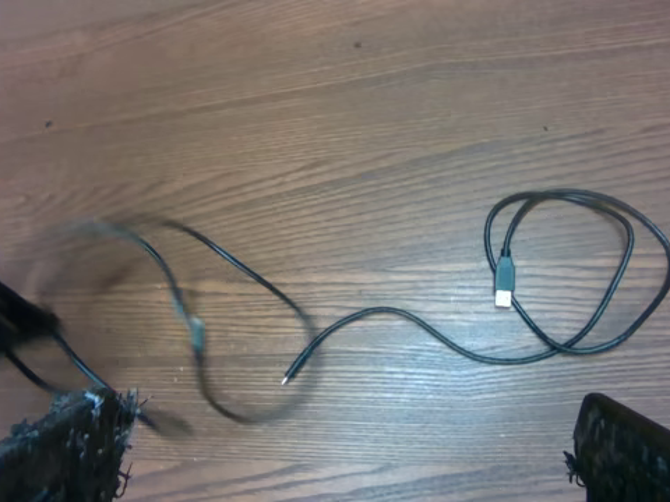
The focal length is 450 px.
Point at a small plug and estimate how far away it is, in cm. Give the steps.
Position in the image: (505, 274)
Endpoints: (504, 255), (504, 307)
Size in the image = 307 - 255 = 52 px
Real size ~ 4.3 cm
Distance from the camera = focal length * real size / size in the image = 450 * 4.3 / 52 = 37.2 cm
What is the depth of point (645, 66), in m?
0.424
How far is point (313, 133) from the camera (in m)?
0.478
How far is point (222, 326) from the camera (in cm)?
42.7
